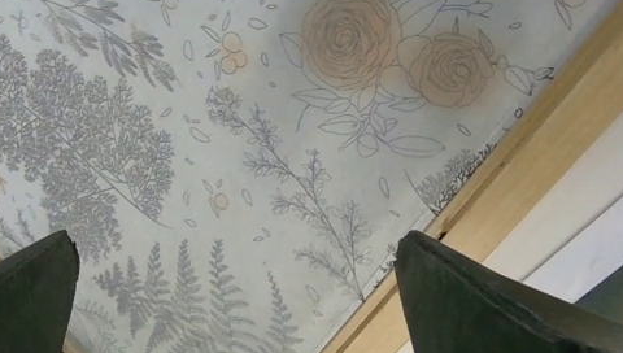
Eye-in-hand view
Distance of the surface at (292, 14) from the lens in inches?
9.0 inches

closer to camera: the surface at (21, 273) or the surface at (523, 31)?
The surface at (21, 273)

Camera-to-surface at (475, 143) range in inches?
8.4 inches

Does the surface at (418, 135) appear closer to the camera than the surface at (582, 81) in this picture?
No

